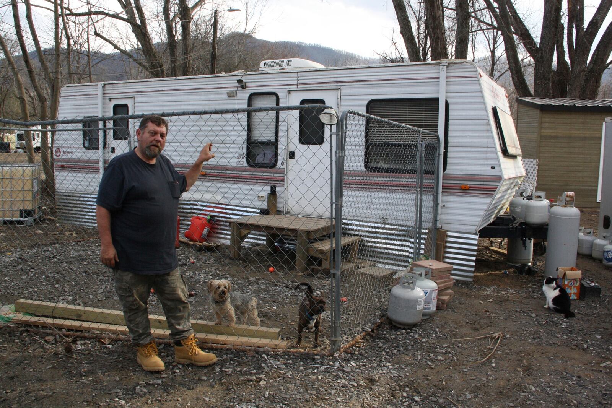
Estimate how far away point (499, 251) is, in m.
8.094
